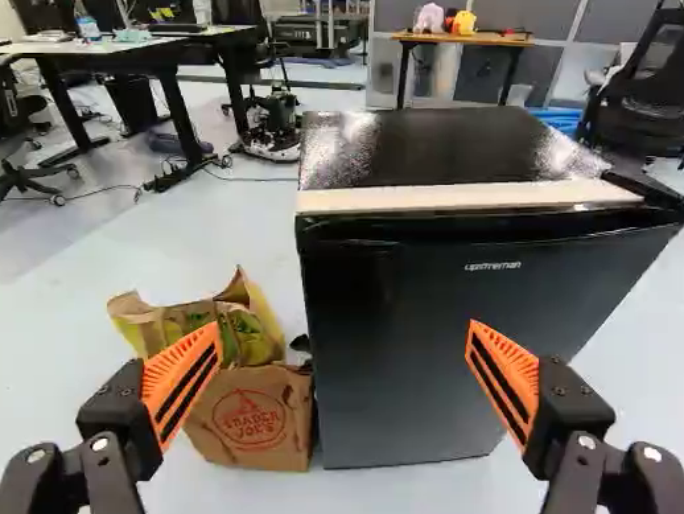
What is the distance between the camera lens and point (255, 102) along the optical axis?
2.75 m

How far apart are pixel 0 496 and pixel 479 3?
315.7 centimetres

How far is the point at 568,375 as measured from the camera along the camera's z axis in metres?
0.12

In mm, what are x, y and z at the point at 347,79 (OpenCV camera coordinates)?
(77, -2306, 4126)

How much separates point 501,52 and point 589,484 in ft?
10.57

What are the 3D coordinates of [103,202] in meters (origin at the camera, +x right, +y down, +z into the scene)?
(-1.448, -0.330, 1.900)

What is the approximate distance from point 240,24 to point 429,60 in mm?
1621

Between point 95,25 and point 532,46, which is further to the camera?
point 532,46

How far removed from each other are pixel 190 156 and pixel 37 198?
3.196ft

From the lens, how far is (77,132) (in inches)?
92.39

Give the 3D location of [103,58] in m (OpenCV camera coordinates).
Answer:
(-1.028, -0.855, 1.342)

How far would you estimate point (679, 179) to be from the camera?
2066 mm

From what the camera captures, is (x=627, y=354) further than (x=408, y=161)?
Yes

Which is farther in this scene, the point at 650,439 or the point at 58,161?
the point at 58,161

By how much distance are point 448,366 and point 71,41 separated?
7.709 feet

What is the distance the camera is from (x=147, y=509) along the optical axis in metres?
0.77

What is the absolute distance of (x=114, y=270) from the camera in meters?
1.44

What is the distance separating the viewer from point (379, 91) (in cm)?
316.0

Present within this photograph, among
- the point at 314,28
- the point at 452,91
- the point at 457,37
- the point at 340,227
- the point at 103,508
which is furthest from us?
the point at 314,28

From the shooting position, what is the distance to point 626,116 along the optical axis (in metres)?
1.57

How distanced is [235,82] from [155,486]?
7.362 ft

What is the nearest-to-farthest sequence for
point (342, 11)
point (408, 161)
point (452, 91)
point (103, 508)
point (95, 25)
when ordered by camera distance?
1. point (103, 508)
2. point (408, 161)
3. point (95, 25)
4. point (452, 91)
5. point (342, 11)

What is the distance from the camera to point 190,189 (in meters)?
2.00
